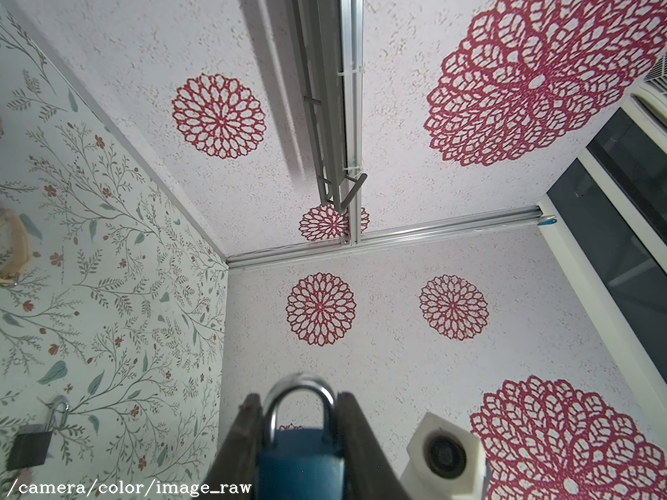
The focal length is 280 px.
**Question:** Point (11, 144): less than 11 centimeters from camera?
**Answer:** no

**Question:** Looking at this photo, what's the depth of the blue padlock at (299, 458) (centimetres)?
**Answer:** 6.4 centimeters

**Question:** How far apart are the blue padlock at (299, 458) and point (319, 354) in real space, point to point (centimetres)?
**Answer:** 74.2 centimeters

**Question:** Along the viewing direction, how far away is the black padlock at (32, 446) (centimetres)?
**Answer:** 25.3 centimeters

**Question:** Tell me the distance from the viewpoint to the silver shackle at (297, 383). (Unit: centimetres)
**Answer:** 8.3 centimeters

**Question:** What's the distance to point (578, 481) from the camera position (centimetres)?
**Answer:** 61.9 centimeters

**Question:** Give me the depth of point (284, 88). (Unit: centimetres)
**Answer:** 48.2 centimeters

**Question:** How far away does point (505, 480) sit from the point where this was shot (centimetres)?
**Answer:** 62.6 centimeters

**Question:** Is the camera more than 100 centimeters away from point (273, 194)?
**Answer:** no

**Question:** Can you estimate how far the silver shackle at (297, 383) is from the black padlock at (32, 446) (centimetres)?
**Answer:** 37.4 centimeters

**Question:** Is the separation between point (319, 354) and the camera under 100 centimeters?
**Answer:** yes

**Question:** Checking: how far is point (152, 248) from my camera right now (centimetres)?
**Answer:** 49.9 centimeters

